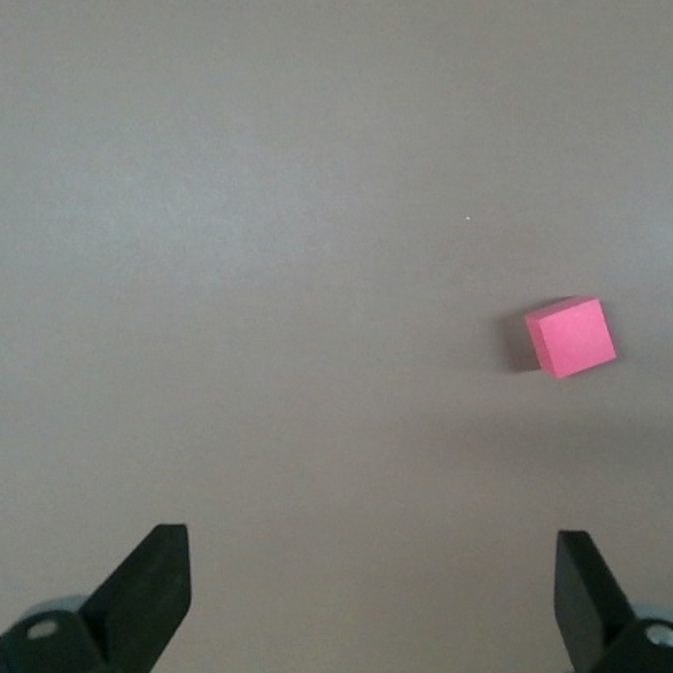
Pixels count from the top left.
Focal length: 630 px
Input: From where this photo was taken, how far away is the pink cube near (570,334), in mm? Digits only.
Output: 577
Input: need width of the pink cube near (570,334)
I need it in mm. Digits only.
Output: 68
